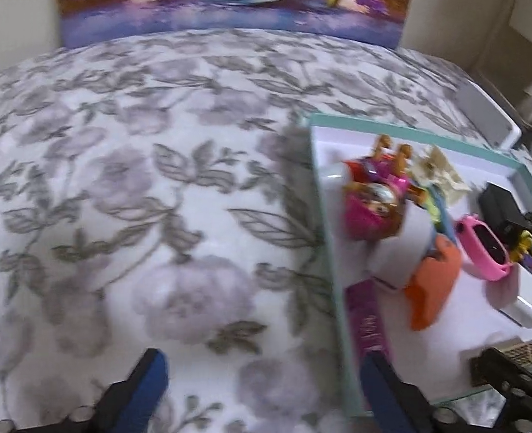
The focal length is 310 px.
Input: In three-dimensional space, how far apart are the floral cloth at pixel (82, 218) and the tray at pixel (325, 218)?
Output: ~183 mm
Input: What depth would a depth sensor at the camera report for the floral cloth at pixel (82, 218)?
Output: ~210 mm
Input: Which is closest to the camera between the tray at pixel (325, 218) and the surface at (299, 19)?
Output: the tray at pixel (325, 218)
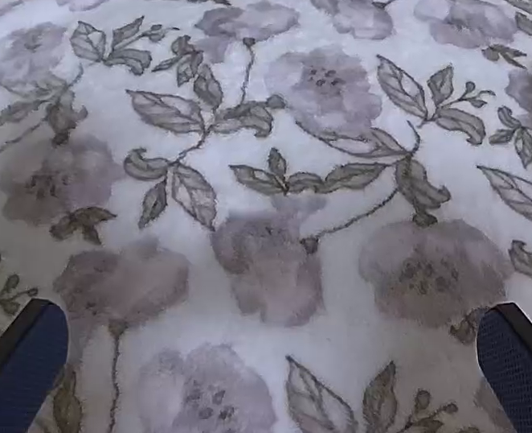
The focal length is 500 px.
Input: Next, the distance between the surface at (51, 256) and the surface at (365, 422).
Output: ~175 mm
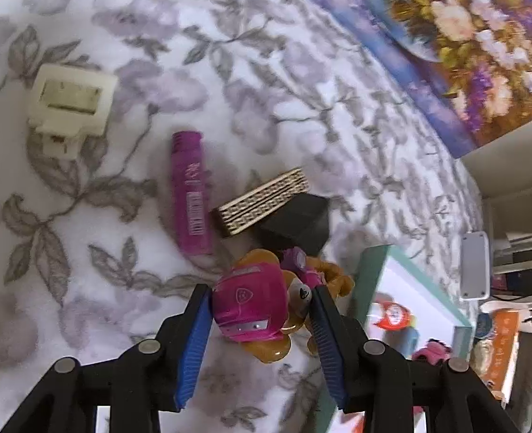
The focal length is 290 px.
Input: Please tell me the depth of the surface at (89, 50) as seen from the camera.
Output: ~157 mm
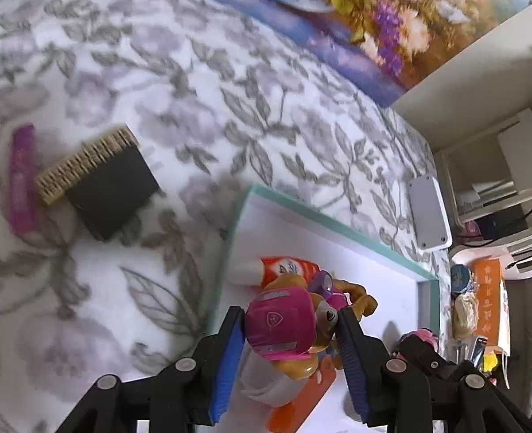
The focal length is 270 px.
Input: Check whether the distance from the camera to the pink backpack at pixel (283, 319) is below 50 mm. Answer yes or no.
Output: no
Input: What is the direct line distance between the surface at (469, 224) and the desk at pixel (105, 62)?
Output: ~747 mm
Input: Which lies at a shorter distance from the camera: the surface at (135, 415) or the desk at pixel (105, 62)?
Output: the surface at (135, 415)
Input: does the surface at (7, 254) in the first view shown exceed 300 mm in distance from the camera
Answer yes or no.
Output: no
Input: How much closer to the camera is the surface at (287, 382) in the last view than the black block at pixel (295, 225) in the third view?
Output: 35 mm
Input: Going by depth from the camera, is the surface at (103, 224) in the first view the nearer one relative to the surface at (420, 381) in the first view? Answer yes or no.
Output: no
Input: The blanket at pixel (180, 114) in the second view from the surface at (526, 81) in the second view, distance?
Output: ~232 mm
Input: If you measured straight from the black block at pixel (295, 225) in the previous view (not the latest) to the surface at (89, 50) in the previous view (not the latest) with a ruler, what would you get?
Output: ~194 mm
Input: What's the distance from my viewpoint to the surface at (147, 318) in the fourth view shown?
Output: ~157 mm
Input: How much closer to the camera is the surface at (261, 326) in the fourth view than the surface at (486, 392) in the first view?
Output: 60 mm
